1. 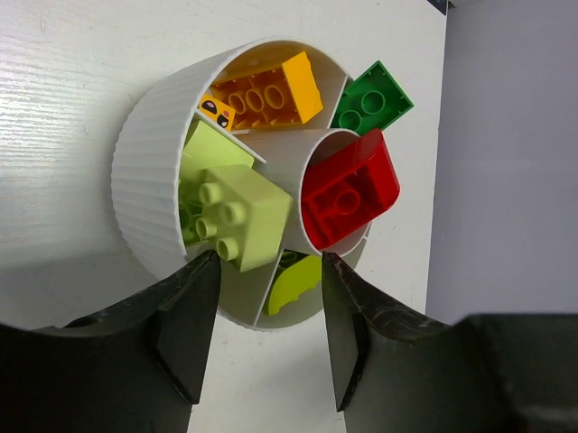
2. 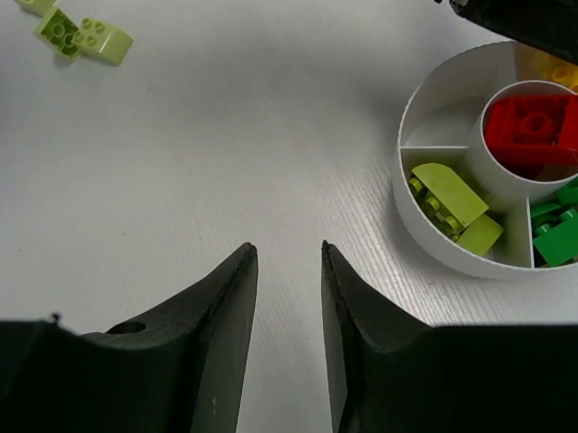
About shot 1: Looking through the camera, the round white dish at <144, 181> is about 6 in away.
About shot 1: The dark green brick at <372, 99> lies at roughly 8 in from the camera.
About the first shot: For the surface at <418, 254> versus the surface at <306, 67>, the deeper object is the surface at <418, 254>.
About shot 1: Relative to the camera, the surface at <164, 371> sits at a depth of 3 in.
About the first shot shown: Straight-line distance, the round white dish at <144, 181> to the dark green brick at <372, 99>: 5 in.
